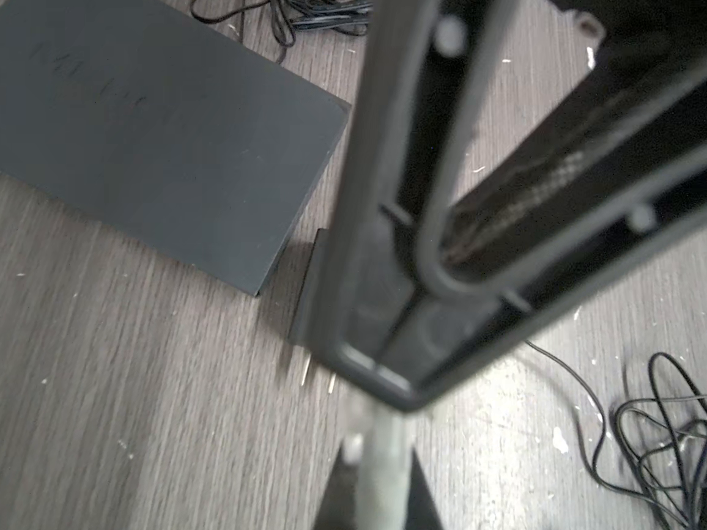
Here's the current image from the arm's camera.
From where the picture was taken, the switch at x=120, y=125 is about 18 centimetres away.
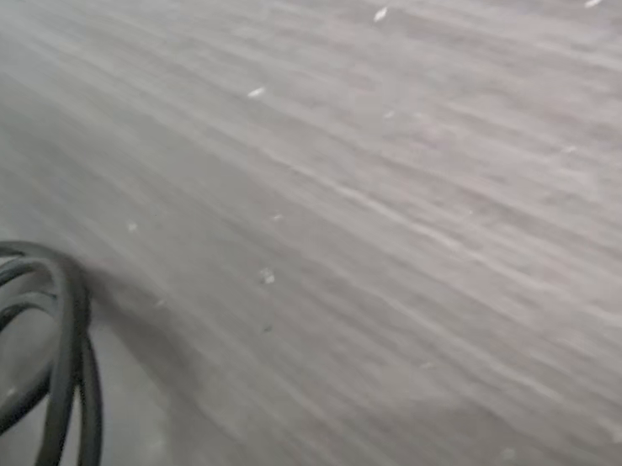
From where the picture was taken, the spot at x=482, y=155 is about 12 centimetres away.
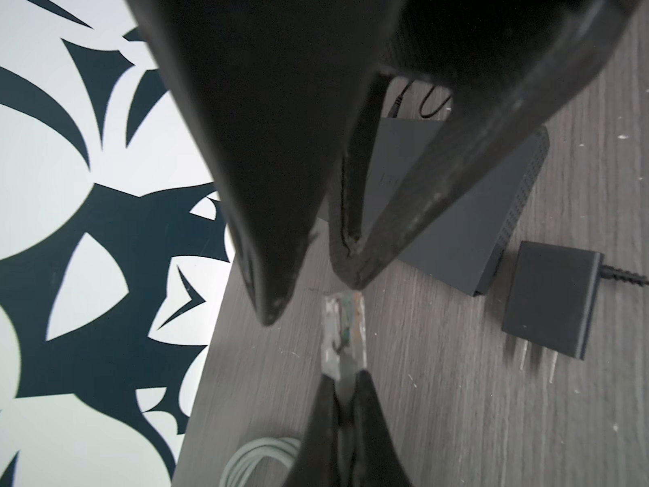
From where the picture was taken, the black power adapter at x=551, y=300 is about 13 centimetres away.
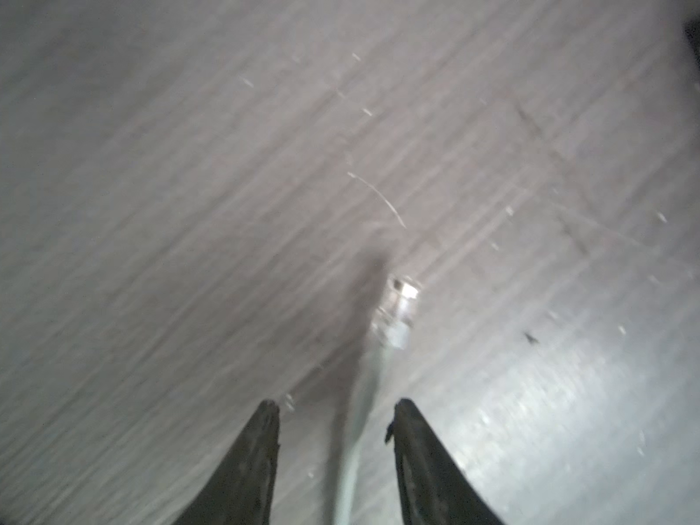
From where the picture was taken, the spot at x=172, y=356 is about 12 centimetres away.
